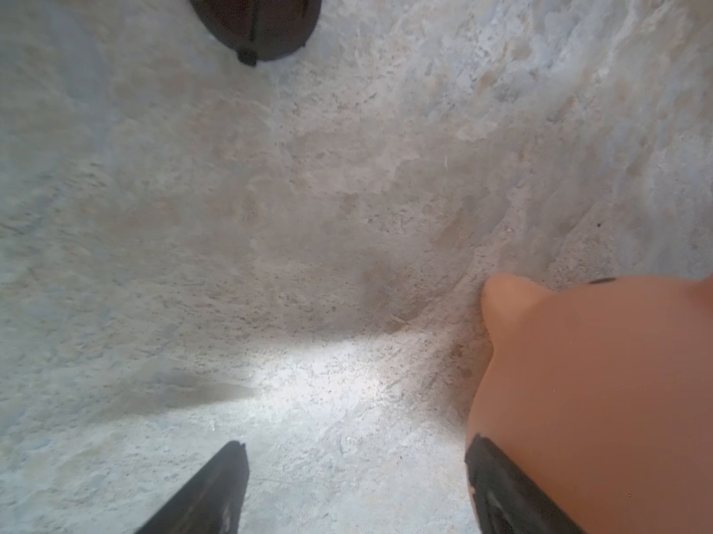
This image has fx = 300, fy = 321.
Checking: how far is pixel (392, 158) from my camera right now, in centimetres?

10.5 cm

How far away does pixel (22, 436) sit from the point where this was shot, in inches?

3.5 in

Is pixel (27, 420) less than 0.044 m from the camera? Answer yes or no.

no

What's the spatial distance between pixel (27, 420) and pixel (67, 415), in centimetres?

1.0 cm

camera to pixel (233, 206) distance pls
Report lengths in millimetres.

93 mm

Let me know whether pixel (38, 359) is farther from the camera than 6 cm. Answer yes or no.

yes

